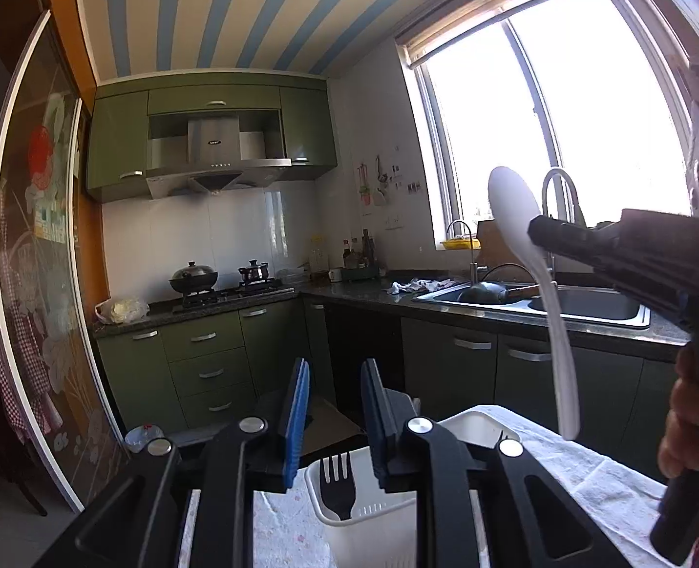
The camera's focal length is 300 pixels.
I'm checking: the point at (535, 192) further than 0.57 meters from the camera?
Yes
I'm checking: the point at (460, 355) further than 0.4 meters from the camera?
Yes
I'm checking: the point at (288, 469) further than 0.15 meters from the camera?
No
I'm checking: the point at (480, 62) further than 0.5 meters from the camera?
Yes
